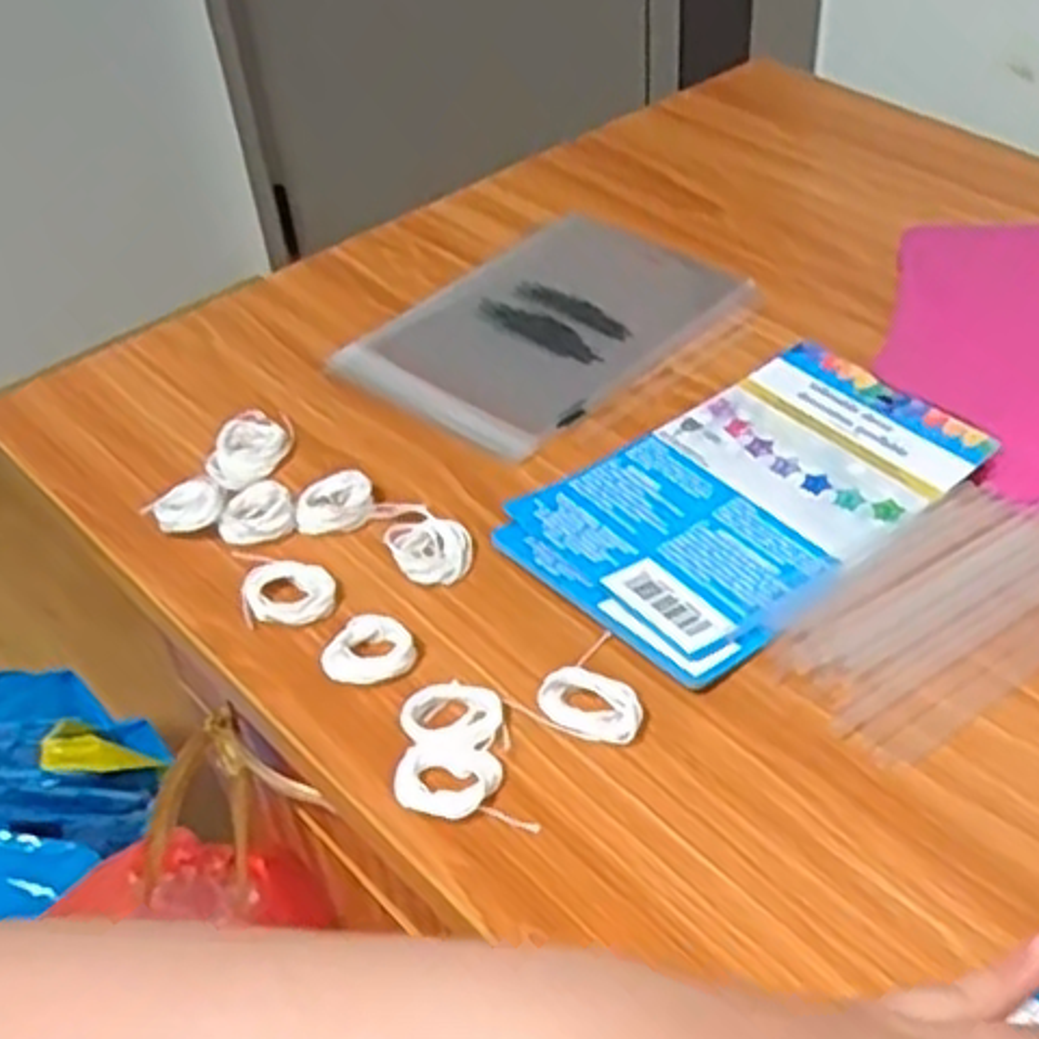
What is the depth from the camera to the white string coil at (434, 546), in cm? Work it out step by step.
Opposite edges: (384, 543), (474, 543)
True size across the line of sight ≈ 3.6 cm
Size in the image = 474 − 384 = 90 px
Focal length ≈ 1210 px
Depth = focal length × true size / size in the image = 1210 × 3.6 / 90 = 48.4 cm
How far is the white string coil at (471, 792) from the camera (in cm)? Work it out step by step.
Opposite edges: (400, 805), (539, 826)
True size across the line of sight ≈ 4.6 cm
Size in the image = √((539 − 400)² + (826 − 805)²) = 141 px
Depth = focal length × true size / size in the image = 1210 × 4.6 / 141 = 39.5 cm
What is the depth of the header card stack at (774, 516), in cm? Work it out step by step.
Opposite edges: (492, 541), (995, 443)
True size across the line of sight ≈ 21.3 cm
Size in the image = √((995 − 492)² + (541 − 443)²) = 512 px
Depth = focal length × true size / size in the image = 1210 × 21.3 / 512 = 50.3 cm
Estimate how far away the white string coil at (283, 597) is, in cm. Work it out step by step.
Opposite edges: (240, 593), (337, 593)
True size across the line of sight ≈ 3.8 cm
Size in the image = 337 − 240 = 97 px
Depth = focal length × true size / size in the image = 1210 × 3.8 / 97 = 47.4 cm
